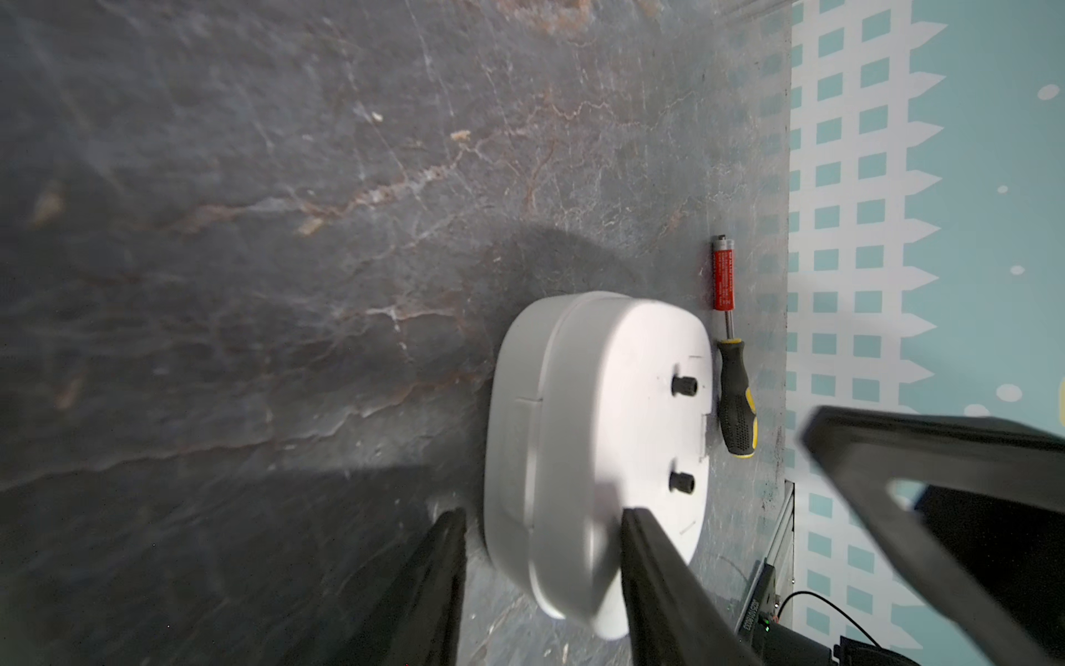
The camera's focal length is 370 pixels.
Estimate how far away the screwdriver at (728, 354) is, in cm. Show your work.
True span ≈ 15.6 cm
Edges: (713, 239), (742, 457)
Span in the image = √((742 − 713)² + (457 − 239)²) = 220 px
Distance = focal length × true span / span in the image = 370 × 15.6 / 220 = 26.2 cm
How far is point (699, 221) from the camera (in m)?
0.251
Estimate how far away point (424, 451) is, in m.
0.098
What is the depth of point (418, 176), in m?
0.095
